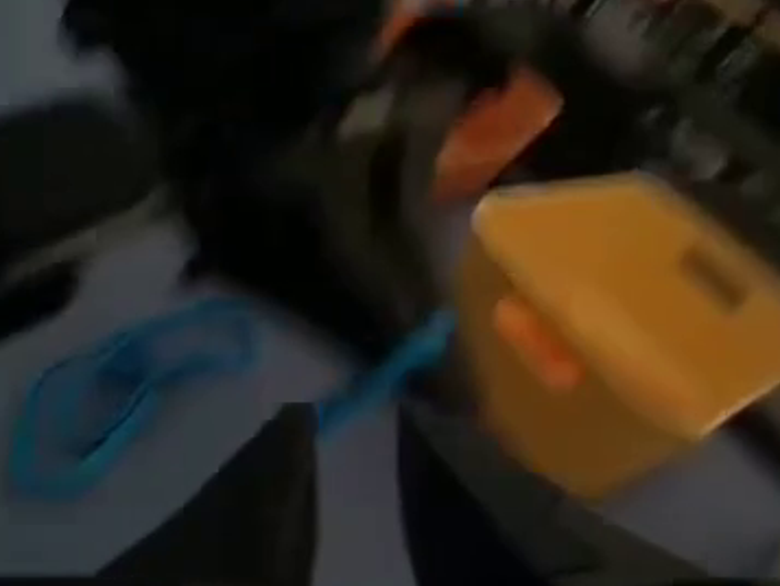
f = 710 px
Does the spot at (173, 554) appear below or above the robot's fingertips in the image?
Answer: below
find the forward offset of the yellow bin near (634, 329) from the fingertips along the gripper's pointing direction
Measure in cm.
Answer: 32.4
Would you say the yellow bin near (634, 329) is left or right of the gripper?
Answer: right
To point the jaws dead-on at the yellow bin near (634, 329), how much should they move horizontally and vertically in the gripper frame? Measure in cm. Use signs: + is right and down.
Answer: 20.8, 11.5
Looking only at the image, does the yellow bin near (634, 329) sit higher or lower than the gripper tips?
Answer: higher
